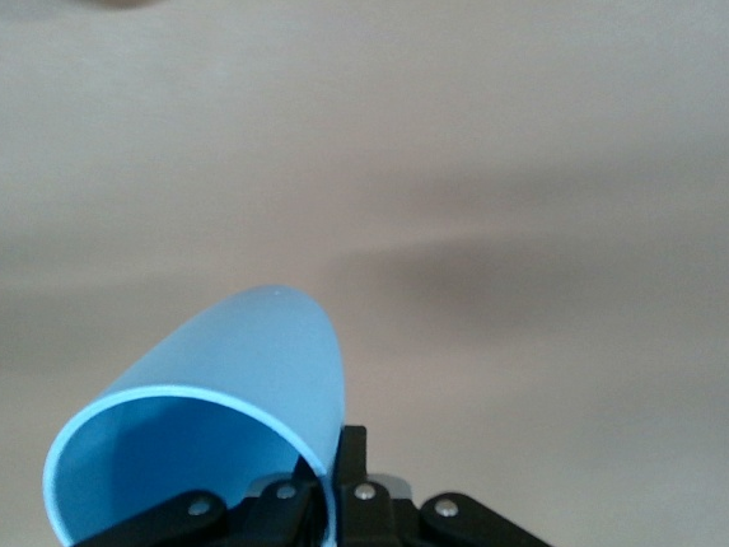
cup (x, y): (229,377)
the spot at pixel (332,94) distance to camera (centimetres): 35.5
